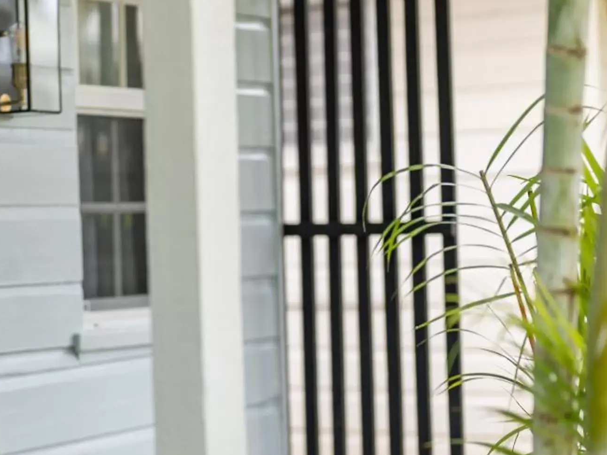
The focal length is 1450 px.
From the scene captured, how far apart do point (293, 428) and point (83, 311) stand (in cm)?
321

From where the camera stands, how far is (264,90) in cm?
502

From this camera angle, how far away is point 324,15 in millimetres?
4849

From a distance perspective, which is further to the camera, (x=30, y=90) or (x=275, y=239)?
(x=275, y=239)

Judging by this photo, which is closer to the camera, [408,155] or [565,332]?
[565,332]

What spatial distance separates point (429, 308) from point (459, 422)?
5.48 feet

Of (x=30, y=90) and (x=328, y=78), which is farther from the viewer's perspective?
(x=328, y=78)

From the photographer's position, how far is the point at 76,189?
13.6 feet

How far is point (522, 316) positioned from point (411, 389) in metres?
5.20

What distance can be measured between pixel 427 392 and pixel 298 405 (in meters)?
2.66

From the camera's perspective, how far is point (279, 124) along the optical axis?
5.04 m

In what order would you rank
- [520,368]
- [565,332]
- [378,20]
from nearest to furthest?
[565,332] → [520,368] → [378,20]

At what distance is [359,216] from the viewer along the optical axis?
473cm

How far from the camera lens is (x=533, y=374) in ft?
5.08

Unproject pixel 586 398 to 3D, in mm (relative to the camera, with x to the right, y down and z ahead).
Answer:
(280, 171, 1460)

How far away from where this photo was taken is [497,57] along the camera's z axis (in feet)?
21.7

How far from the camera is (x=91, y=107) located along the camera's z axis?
4.34 metres

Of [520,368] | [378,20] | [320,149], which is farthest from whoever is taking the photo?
[320,149]

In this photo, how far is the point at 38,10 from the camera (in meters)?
3.87

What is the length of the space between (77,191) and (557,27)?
2.81 metres

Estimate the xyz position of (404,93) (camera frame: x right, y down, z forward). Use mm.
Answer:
(403, -539, 5928)

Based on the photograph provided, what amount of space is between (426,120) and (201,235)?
5570mm

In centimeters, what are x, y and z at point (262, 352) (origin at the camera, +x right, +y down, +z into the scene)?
(-14, 43, 498)
